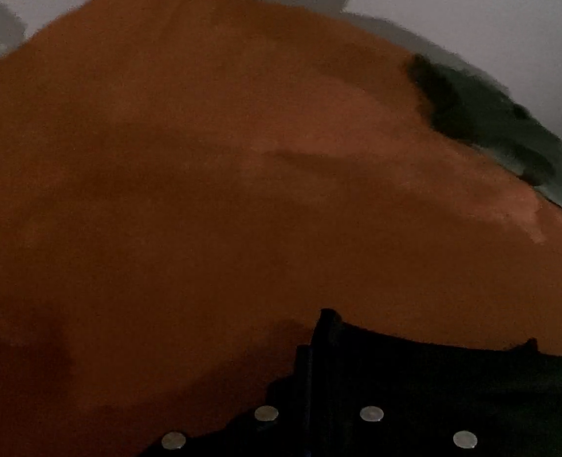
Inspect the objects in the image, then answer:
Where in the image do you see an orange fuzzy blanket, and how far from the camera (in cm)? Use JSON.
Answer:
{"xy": [173, 187], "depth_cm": 15.6}

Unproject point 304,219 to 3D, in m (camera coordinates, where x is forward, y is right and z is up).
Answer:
(0.159, 0.012, 0.005)

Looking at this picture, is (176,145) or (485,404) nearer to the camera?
(485,404)

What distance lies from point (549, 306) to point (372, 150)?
185 millimetres

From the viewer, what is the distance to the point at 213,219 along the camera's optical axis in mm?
150

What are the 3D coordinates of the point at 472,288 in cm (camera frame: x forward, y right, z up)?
(15.2, 11.3, -3.3)

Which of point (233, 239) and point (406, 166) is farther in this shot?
point (406, 166)

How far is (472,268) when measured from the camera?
0.16 m

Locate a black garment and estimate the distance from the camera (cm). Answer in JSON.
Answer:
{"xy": [477, 398], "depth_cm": 10.9}

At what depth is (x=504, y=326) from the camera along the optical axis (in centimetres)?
13.9

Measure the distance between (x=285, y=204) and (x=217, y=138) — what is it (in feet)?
0.21

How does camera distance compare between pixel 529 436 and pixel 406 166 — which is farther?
pixel 406 166

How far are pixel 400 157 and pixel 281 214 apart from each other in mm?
116

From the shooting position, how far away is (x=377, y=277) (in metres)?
0.14

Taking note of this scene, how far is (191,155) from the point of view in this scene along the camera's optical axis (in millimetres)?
171

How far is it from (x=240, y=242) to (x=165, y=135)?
9.1 centimetres

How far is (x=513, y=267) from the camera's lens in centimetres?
17.2

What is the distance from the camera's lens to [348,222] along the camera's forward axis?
163 millimetres

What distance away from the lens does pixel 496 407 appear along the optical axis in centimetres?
10.4
